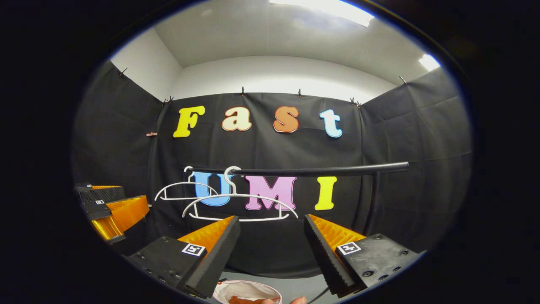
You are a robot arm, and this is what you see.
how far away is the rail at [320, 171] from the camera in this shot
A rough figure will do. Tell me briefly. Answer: It's 24 cm away.
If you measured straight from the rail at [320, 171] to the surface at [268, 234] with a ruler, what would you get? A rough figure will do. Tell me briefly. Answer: Around 84 cm, point to point.
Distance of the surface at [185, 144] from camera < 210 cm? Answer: Yes
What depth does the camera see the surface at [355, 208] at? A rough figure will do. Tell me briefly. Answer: About 88 cm from the camera.
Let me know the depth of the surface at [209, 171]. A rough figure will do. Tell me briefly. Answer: 46 cm or so.
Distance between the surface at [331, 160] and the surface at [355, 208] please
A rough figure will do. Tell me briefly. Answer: My estimate is 52 cm.
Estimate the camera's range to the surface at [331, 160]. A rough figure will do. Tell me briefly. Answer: The depth is 96 cm.
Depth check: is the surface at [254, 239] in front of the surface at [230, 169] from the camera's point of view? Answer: No
